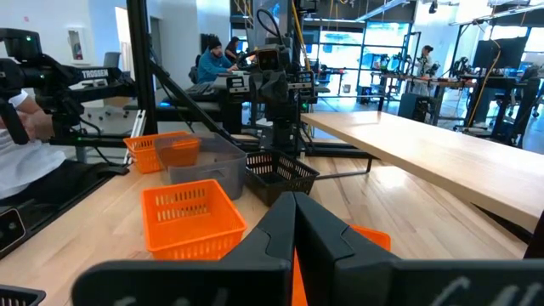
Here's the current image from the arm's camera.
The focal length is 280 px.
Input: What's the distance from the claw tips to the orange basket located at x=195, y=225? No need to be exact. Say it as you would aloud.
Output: thirty-four centimetres
